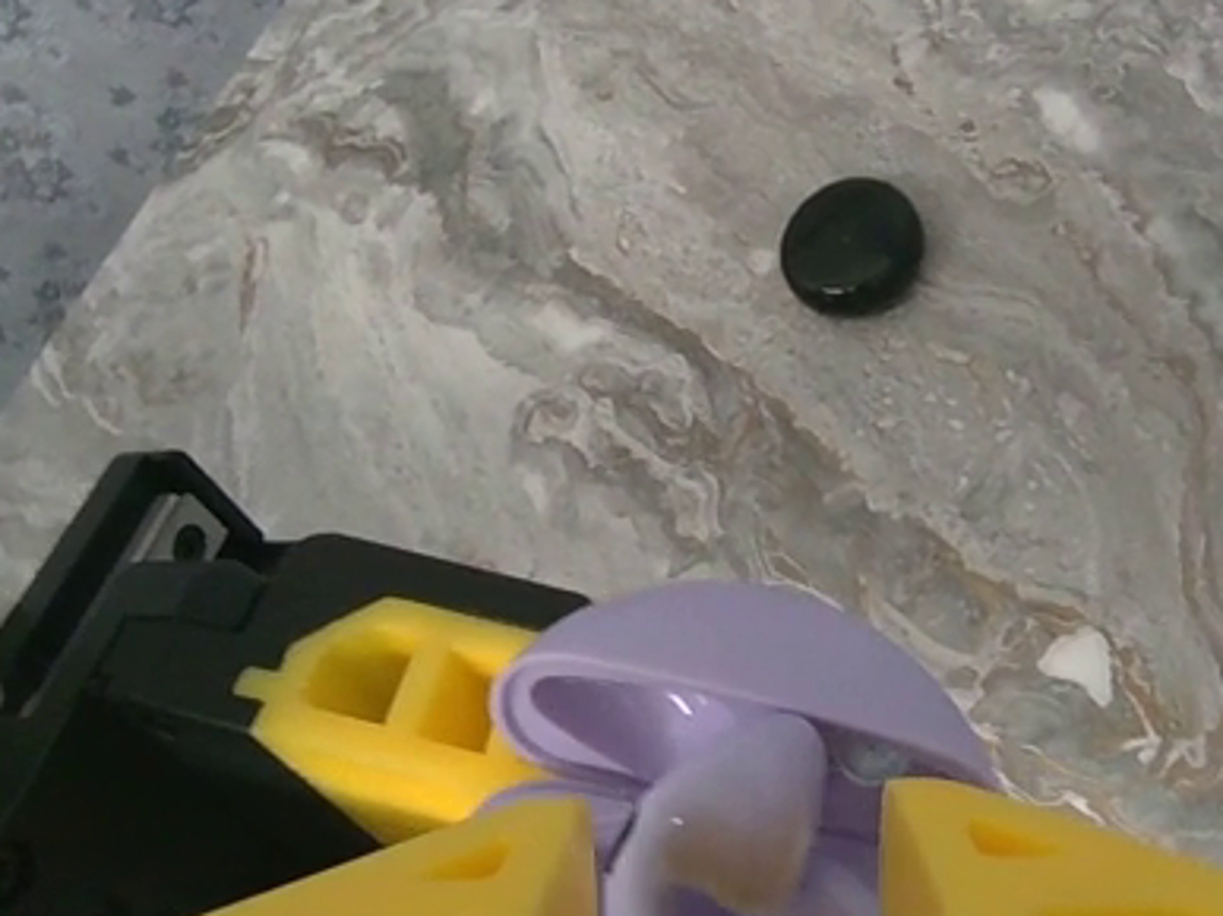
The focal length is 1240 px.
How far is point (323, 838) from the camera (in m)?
0.140
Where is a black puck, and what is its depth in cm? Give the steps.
Pixel: (854, 241)
Endpoints: (782, 246), (924, 246)
Span in the image = 924 − 782 = 142 px
True span ≈ 4.8 cm
Depth = focal length × true span ÷ span in the image = 1240 × 4.8 ÷ 142 = 41.9 cm
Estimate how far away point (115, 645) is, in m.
0.137
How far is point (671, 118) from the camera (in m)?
0.491
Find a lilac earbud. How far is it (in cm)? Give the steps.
Pixel: (722, 832)
Endpoints: (652, 789), (757, 911)
Span in the image = √((757 − 652)² + (911 − 789)²) = 161 px
True span ≈ 1.3 cm
Depth = focal length × true span ÷ span in the image = 1240 × 1.3 ÷ 161 = 10.0 cm
